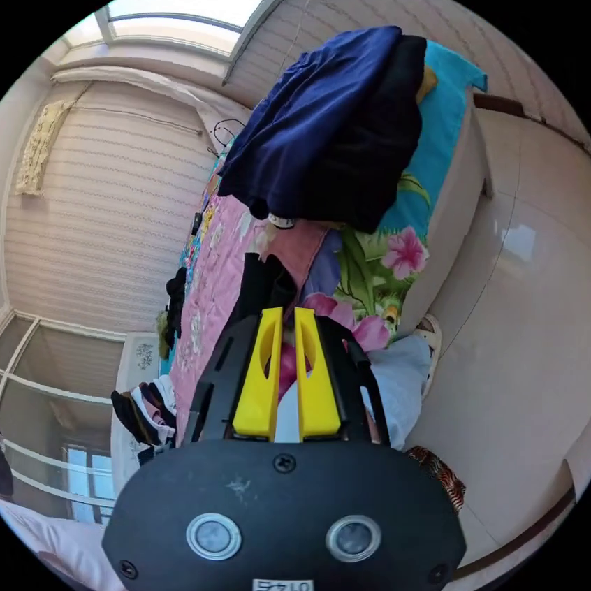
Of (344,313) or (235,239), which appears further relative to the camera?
(235,239)

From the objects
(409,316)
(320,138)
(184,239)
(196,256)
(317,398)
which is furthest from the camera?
(184,239)

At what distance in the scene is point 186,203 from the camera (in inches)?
57.40

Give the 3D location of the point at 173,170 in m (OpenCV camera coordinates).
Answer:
(-1.001, -1.068, 1.265)

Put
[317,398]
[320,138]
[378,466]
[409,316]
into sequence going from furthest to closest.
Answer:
[409,316] > [320,138] > [317,398] > [378,466]

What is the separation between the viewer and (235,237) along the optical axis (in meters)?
0.423

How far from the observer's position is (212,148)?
1323 millimetres

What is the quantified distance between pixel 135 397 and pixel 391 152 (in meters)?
1.155

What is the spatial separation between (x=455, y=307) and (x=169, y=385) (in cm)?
126.4

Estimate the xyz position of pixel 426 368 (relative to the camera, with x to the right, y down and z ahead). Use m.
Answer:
(0.313, 0.166, 0.385)

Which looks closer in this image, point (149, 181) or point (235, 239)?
point (235, 239)

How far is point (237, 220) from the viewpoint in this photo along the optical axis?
440mm

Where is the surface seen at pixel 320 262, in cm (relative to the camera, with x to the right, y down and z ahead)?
(2.7, -3.6, 20.9)

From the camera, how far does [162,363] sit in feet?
4.641

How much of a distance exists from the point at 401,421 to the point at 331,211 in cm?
25.0

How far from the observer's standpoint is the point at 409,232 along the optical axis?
0.182m

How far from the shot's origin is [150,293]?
1651 mm

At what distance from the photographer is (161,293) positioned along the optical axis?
1.709 meters

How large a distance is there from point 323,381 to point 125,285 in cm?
218.5

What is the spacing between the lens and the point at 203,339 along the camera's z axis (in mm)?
475

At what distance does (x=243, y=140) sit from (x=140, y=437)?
45.84 inches

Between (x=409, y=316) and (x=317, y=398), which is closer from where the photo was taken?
(x=317, y=398)

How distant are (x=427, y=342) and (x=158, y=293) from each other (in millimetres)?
2147
